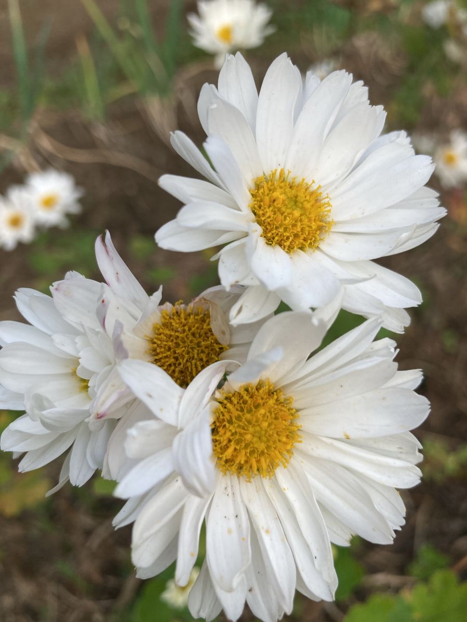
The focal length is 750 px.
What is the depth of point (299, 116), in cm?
15.1
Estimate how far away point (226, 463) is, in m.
0.145
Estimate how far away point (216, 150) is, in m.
0.127
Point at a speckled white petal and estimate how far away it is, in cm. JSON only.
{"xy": [271, 540], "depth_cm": 14.1}
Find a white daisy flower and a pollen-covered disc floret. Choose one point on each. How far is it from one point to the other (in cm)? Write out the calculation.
White daisy flower: at (302, 193), depth ≈ 15.6 cm
Pollen-covered disc floret: at (255, 430), depth ≈ 14.5 cm
Difference in the image plane ≈ 4.9 cm
Depth difference = 15.6 - 14.5 = 1.1 cm
Total distance = √(difference in the image plane² + depth difference²) = √(4.9² + 1.1²) = 5.0 cm
